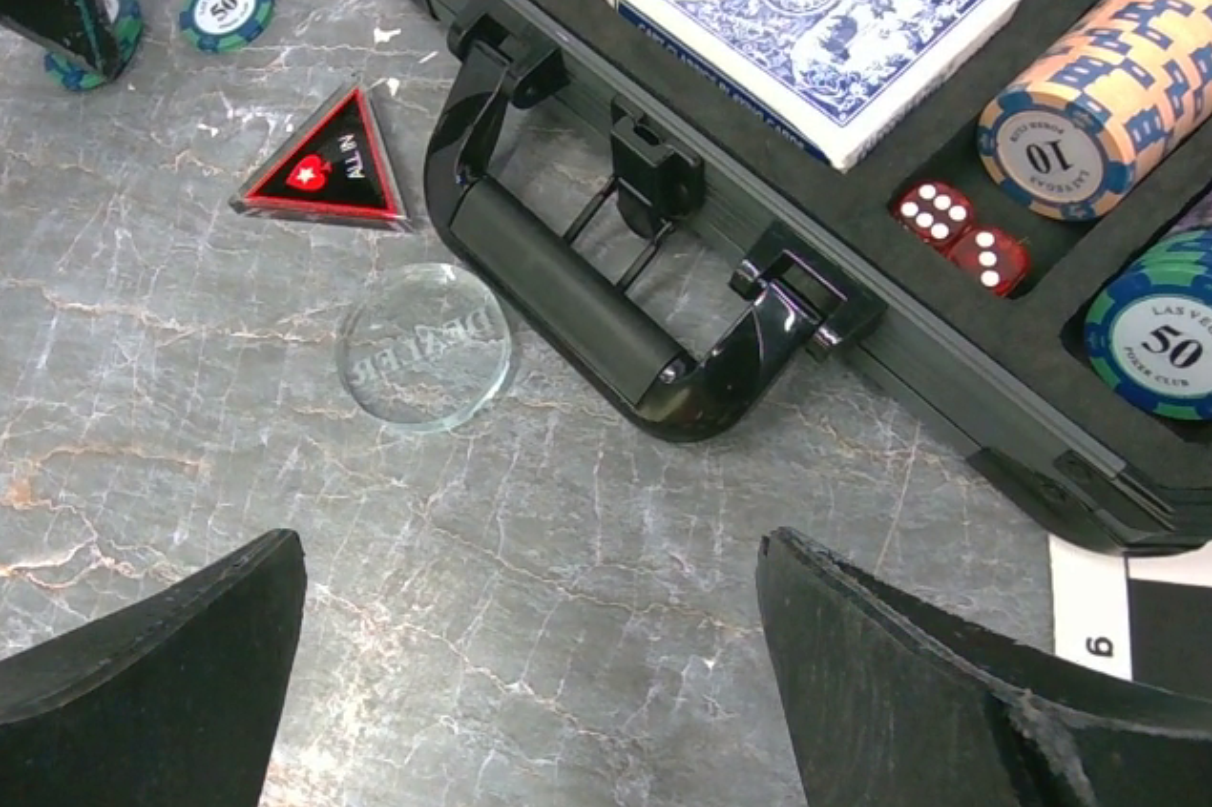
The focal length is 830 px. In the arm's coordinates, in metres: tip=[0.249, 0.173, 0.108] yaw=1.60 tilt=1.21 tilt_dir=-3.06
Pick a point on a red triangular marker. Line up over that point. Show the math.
Red triangular marker: at (325, 182)
Going straight down, the gripper lands at: (584, 613)
Error right in the image ≈ -0.089 m
Error up in the image ≈ 0.153 m
Image right, in the arm's axes = (cos(yaw), sin(yaw)) = (cos(1.60), sin(1.60)) = (-0.029, 1.000)
Image up, in the arm's axes = (-sin(yaw), cos(yaw)) = (-1.000, -0.029)
Move = error right × image right + error up × image up = -0.089 × (-0.029, 1.000) + 0.153 × (-1.000, -0.029) = (-0.150, -0.093) m
Target = tip + move = (0.249, 0.173) + (-0.150, -0.093) = (0.099, 0.080) m
Length of the move = √((-0.150)² + (-0.093)²) = 0.176 m
Already lined up (within 0.02 m)? 0.176 ≥ 0.02, so no
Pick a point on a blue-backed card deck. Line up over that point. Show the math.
Blue-backed card deck: at (825, 58)
Going straight down, the gripper lands at: (584, 613)
Error right in the image ≈ 0.072 m
Error up in the image ≈ 0.134 m
Image right, in the arm's axes = (cos(yaw), sin(yaw)) = (cos(1.60), sin(1.60)) = (-0.029, 1.000)
Image up, in the arm's axes = (-sin(yaw), cos(yaw)) = (-1.000, -0.029)
Move = error right × image right + error up × image up = 0.072 × (-0.029, 1.000) + 0.134 × (-1.000, -0.029) = (-0.136, 0.068) m
Target = tip + move = (0.249, 0.173) + (-0.136, 0.068) = (0.113, 0.241) m
Length of the move = √((-0.136)² + 0.068²) = 0.152 m
Already lined up (within 0.02 m)? 0.152 ≥ 0.02, so no
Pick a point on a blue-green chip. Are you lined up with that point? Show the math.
Blue-green chip: at (218, 33)
Going straight down, the gripper lands at: (584, 613)
Error right in the image ≈ -0.142 m
Error up in the image ≈ 0.231 m
Image right, in the arm's axes = (cos(yaw), sin(yaw)) = (cos(1.60), sin(1.60)) = (-0.029, 1.000)
Image up, in the arm's axes = (-sin(yaw), cos(yaw)) = (-1.000, -0.029)
Move = error right × image right + error up × image up = -0.142 × (-0.029, 1.000) + 0.231 × (-1.000, -0.029) = (-0.227, -0.149) m
Target = tip + move = (0.249, 0.173) + (-0.227, -0.149) = (0.022, 0.024) m
Length of the move = √((-0.227)² + (-0.149)²) = 0.272 m
Lined up (within 0.02 m)? 0.272 ≥ 0.02, so no
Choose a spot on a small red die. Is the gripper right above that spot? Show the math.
Small red die: at (989, 252)
Going straight down, the gripper lands at: (584, 613)
Error right in the image ≈ 0.107 m
Error up in the image ≈ 0.081 m
Image right, in the arm's axes = (cos(yaw), sin(yaw)) = (cos(1.60), sin(1.60)) = (-0.029, 1.000)
Image up, in the arm's axes = (-sin(yaw), cos(yaw)) = (-1.000, -0.029)
Move = error right × image right + error up × image up = 0.107 × (-0.029, 1.000) + 0.081 × (-1.000, -0.029) = (-0.084, 0.105) m
Target = tip + move = (0.249, 0.173) + (-0.084, 0.105) = (0.165, 0.278) m
Length of the move = √((-0.084)² + 0.105²) = 0.134 m
Lined up (within 0.02 m)? 0.134 ≥ 0.02, so no
